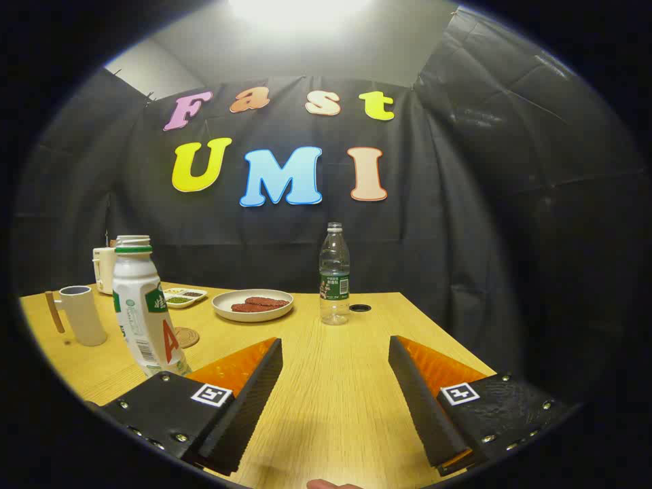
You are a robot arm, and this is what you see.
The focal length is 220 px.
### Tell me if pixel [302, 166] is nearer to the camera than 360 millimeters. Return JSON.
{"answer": false}

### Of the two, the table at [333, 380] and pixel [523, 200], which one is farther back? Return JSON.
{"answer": "pixel [523, 200]"}

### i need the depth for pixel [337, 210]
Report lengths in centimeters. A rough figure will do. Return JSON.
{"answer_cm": 82}

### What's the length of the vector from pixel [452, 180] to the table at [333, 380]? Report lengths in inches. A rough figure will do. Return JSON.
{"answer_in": 35}

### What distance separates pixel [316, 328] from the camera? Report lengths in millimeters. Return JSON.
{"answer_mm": 398}

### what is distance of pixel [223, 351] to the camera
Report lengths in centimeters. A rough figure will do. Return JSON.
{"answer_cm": 27}

